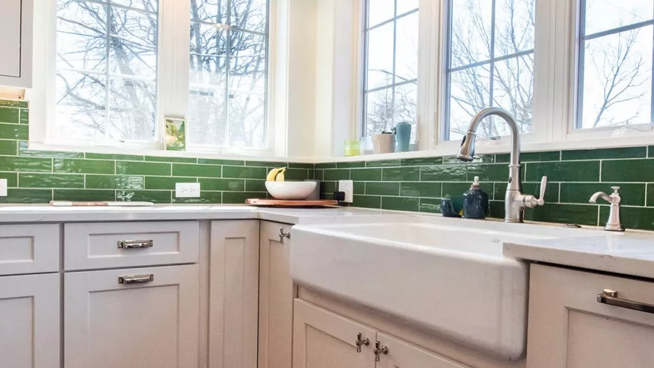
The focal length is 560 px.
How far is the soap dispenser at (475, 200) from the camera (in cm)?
203.7
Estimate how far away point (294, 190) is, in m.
2.758
